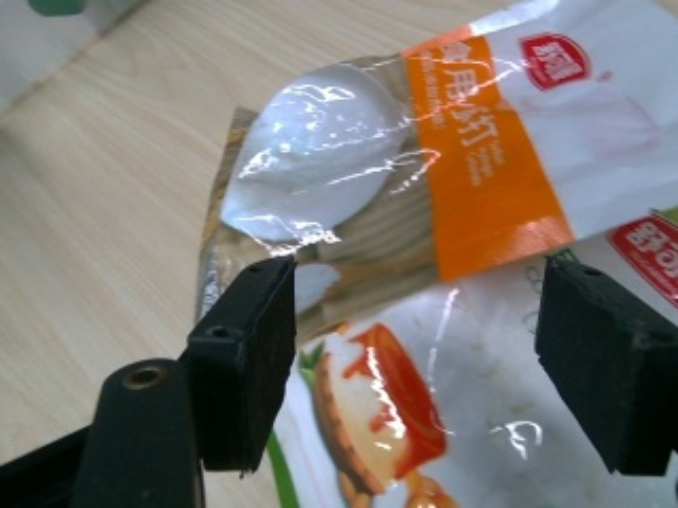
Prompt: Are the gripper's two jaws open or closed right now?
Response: Open

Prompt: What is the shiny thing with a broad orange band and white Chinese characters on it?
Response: A plastic food packet

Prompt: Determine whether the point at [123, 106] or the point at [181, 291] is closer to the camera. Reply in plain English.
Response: It's the point at [181, 291].

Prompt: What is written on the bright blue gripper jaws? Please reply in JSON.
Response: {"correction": "The gripper jaws are black, not blue, and no writing can be seen on them."}

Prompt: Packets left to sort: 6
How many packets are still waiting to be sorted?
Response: 6 packets

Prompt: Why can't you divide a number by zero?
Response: Because no number multiplied by zero can give back a nonzero number, and for zero itself any number would work, so there is no single answer.

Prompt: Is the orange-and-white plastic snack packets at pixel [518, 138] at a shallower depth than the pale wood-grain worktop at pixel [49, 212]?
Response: Yes

